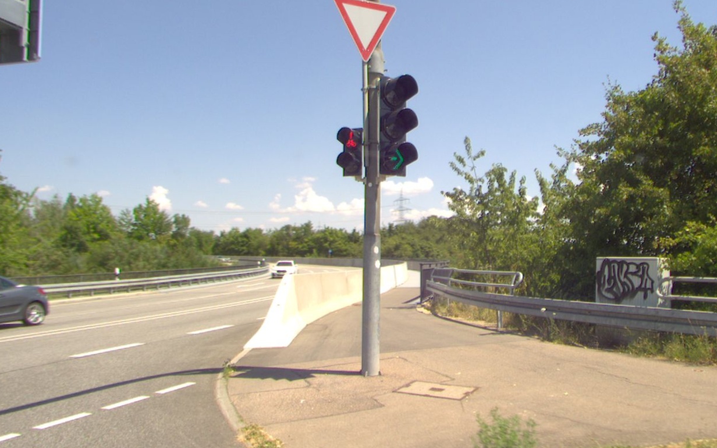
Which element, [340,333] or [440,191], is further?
[440,191]

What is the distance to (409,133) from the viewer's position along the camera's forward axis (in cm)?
685

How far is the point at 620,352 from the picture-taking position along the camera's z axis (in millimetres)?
7745

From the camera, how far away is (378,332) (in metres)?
6.95

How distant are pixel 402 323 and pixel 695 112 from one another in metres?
6.99

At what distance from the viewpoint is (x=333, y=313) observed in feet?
51.8

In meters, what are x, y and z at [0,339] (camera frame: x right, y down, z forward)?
(-7.17, 2.27, 12.45)

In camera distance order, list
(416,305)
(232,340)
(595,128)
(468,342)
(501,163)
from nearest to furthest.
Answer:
(468,342) → (595,128) → (232,340) → (501,163) → (416,305)

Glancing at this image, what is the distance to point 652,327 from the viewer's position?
24.9 feet

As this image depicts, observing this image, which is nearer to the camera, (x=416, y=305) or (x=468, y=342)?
(x=468, y=342)

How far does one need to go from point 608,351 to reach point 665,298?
109 cm

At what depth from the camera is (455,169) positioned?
17.1 meters

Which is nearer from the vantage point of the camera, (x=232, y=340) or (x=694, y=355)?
(x=694, y=355)

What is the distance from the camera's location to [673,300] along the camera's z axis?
746 cm

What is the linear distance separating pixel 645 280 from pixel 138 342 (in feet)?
29.3

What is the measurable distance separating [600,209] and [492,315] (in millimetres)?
4263

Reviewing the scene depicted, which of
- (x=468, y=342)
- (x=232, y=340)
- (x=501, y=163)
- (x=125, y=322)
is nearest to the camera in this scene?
(x=468, y=342)

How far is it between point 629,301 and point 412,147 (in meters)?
4.33

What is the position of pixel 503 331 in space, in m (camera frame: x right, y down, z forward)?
(2.71, 1.93, 10.36)

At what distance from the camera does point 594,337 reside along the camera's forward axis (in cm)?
883

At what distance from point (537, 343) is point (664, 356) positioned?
2026mm

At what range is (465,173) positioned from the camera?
16.8 metres

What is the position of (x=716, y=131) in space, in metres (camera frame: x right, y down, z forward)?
(5.90, -1.48, 8.86)
